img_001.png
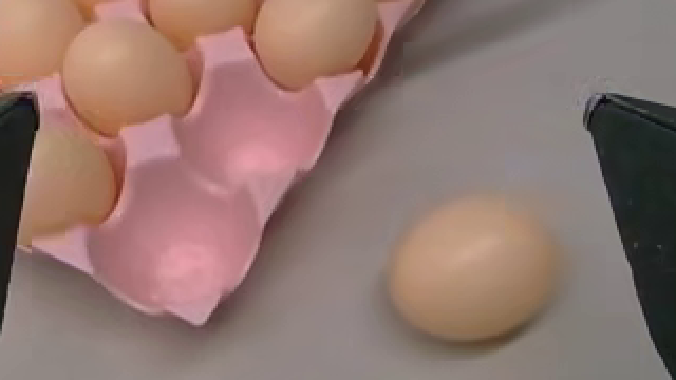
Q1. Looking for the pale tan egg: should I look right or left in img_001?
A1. right

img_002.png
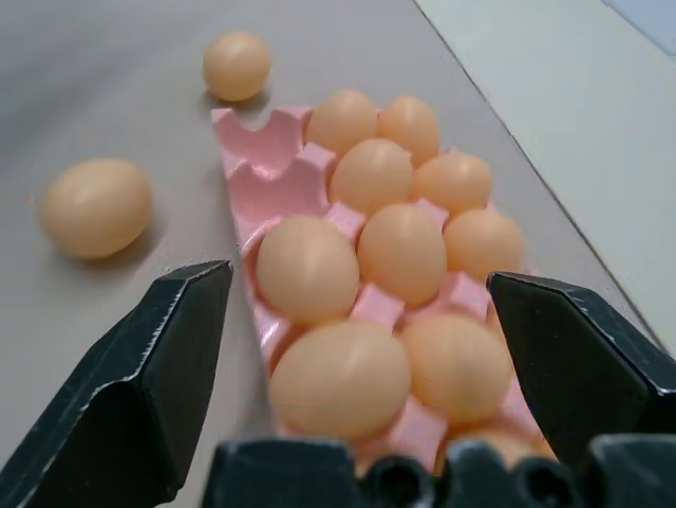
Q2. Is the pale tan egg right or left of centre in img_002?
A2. left

